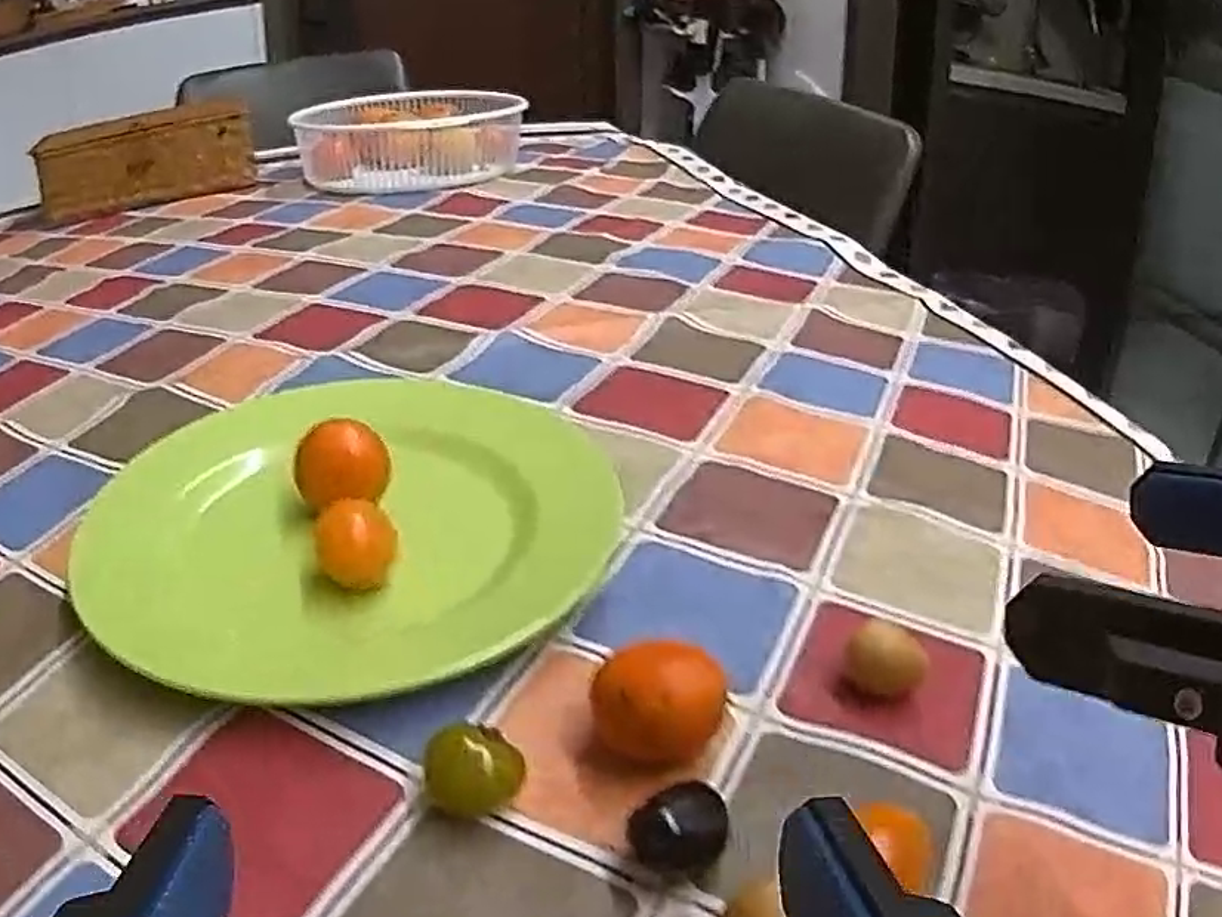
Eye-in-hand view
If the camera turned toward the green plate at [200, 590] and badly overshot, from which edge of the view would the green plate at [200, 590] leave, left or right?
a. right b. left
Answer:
a
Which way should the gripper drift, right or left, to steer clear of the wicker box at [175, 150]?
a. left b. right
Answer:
b
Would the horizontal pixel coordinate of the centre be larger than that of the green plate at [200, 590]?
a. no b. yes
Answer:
b
